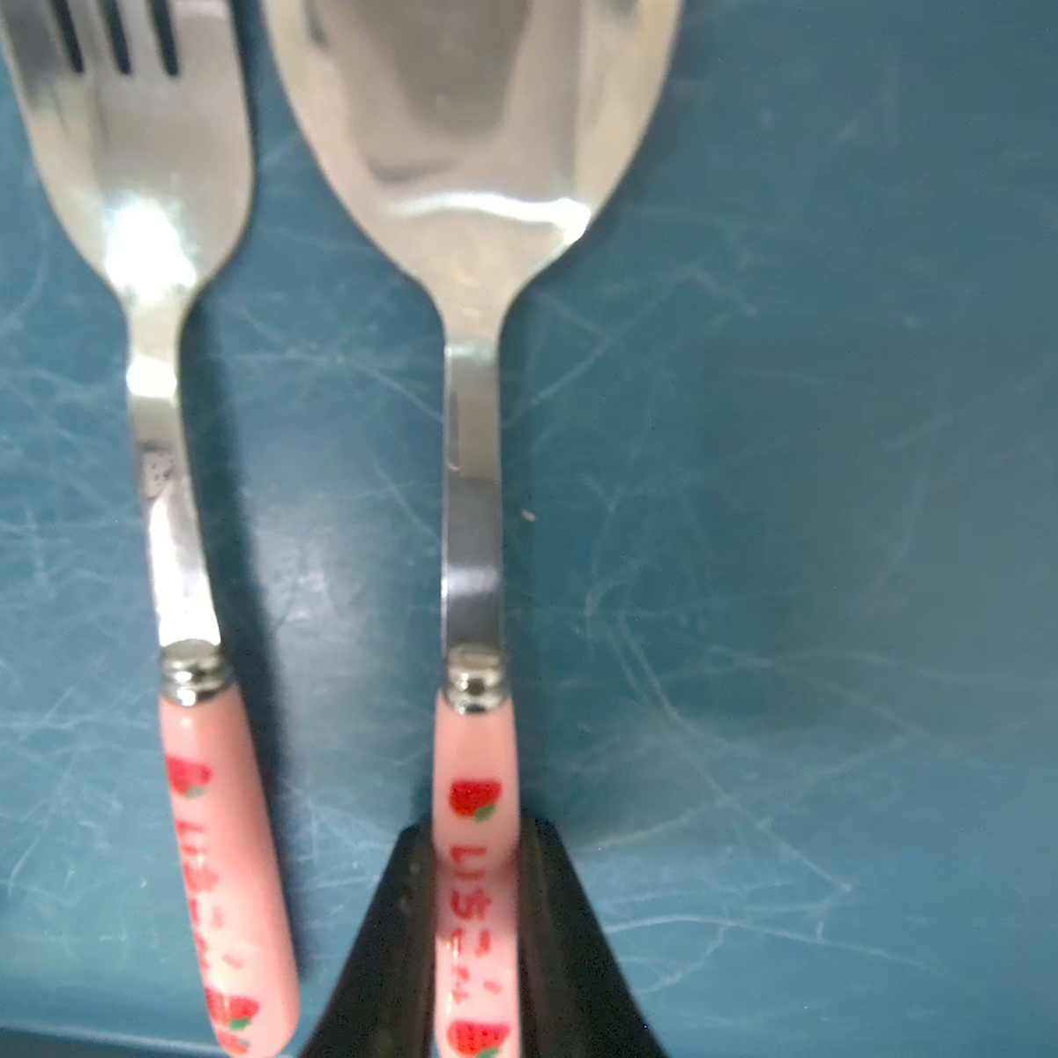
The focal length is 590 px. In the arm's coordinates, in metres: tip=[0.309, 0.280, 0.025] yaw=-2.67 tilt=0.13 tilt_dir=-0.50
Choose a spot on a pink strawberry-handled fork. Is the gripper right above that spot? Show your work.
Pink strawberry-handled fork: at (183, 551)
Where the gripper would land: (473, 859)
Gap right in the picture ≈ -0.039 m
Gap up in the picture ≈ 0.049 m
Picture right, in the arm's axes = (cos(yaw), sin(yaw)) = (cos(-2.67), sin(-2.67)) = (-0.891, -0.454)
Picture up, in the arm's axes = (-sin(yaw), cos(yaw)) = (0.454, -0.891)
Move = gap right * picture right + gap up * picture up = -0.039 * (-0.891, -0.454) + 0.049 * (0.454, -0.891) = (0.057, -0.026) m
Target = tip + move = (0.309, 0.280) + (0.057, -0.026) = (0.366, 0.254) m
Length of the move = sqrt(0.057^2 + (-0.026)^2) = 0.063 m
Lined up (within 0.02 m)? 0.063 >= 0.02, so no
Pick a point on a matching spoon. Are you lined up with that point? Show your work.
Matching spoon: at (470, 723)
Where the gripper would land: (473, 859)
Gap right in the picture ≈ 0.000 m
Gap up in the picture ≈ 0.029 m
Picture right, in the arm's axes = (cos(yaw), sin(yaw)) = (cos(-2.67), sin(-2.67)) = (-0.891, -0.454)
Picture up, in the arm's axes = (-sin(yaw), cos(yaw)) = (0.454, -0.891)
Move = gap right * picture right + gap up * picture up = 0.000 * (-0.891, -0.454) + 0.029 * (0.454, -0.891) = (0.013, -0.026) m
Target = tip + move = (0.309, 0.280) + (0.013, -0.026) = (0.322, 0.254) m
Length of the move = sqrt(0.013^2 + (-0.026)^2) = 0.029 m
Lined up (within 0.02 m)? 0.029 >= 0.02, so no
